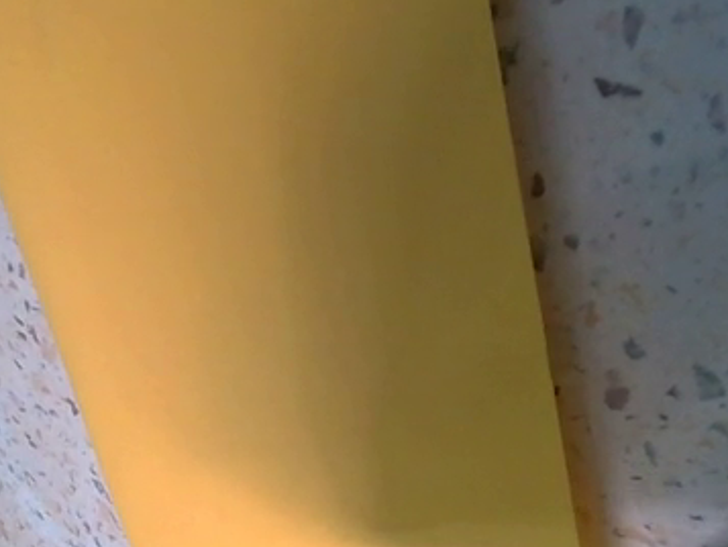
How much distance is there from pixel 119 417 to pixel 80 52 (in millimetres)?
61

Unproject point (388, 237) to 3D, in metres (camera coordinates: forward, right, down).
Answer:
(0.091, 0.003, -0.004)

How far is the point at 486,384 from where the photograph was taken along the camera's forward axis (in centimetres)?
8.9

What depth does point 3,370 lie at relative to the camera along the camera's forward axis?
164 mm

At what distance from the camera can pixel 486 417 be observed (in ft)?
0.298

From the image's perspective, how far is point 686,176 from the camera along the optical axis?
0.068 meters

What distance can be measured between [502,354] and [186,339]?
0.177 ft

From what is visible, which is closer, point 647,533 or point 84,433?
point 647,533

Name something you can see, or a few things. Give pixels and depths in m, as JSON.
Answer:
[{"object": "sheet", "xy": [260, 262], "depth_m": 0.105}]

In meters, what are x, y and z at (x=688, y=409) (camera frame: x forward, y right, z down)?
(0.075, 0.032, 0.013)

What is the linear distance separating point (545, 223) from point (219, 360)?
0.191ft

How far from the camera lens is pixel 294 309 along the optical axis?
0.104 meters

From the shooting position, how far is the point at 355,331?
99 millimetres

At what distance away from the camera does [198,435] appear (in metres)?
0.128

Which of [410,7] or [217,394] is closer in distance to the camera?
[410,7]

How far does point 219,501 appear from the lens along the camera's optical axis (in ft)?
0.434

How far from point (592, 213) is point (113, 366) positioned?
0.297 ft

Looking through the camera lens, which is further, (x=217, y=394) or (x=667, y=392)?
(x=217, y=394)
